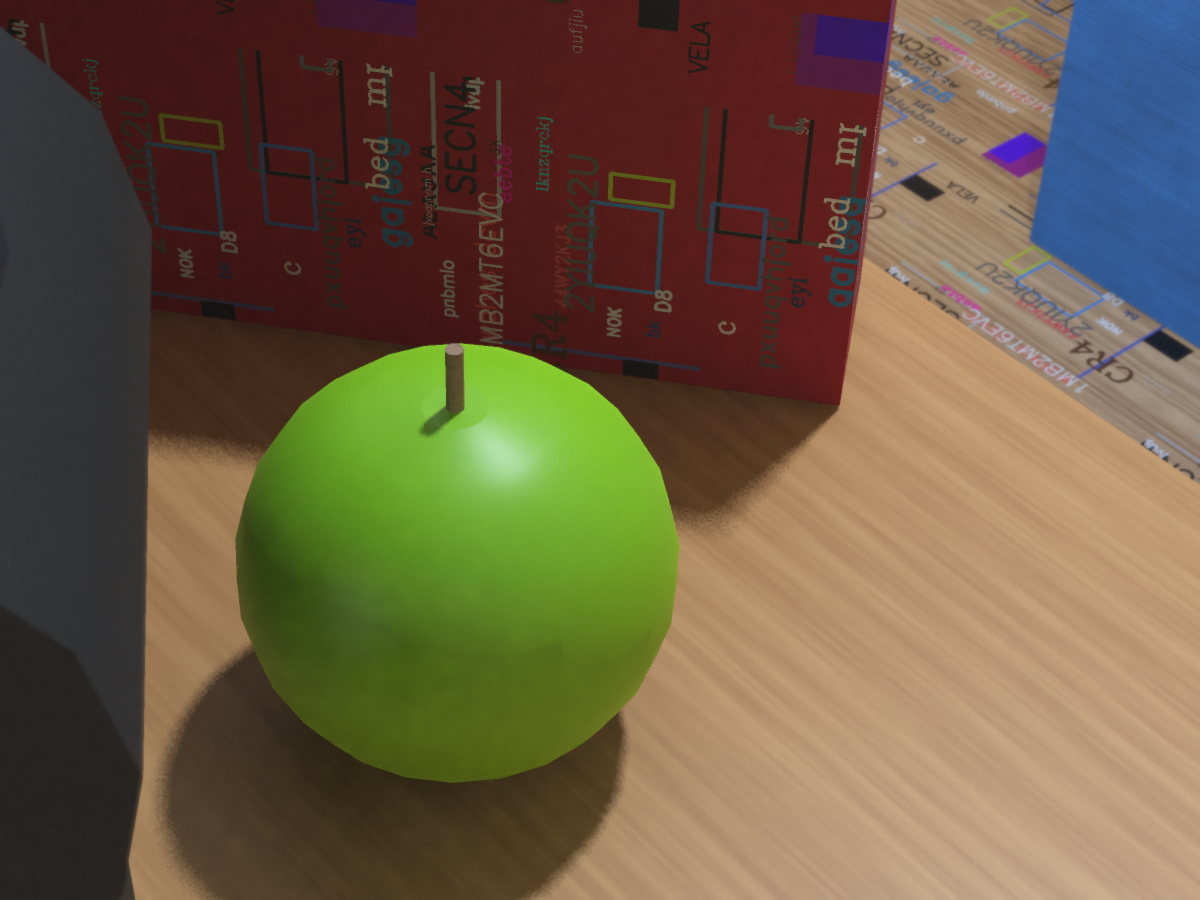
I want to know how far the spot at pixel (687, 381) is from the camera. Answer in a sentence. In camera coordinates, the spot at pixel (687, 381) has a depth of 0.405 m.
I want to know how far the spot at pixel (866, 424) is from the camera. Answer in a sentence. In camera coordinates, the spot at pixel (866, 424) has a depth of 0.400 m.
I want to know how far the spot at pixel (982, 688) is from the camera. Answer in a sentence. In camera coordinates, the spot at pixel (982, 688) has a depth of 0.354 m.
